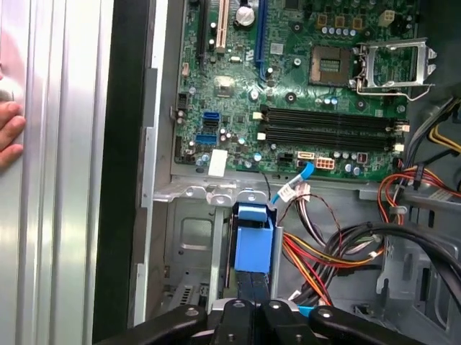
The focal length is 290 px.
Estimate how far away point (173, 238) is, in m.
0.327
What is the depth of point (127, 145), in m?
0.152
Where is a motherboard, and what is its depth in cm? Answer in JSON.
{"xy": [269, 96], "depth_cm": 30.5}
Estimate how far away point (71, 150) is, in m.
0.327
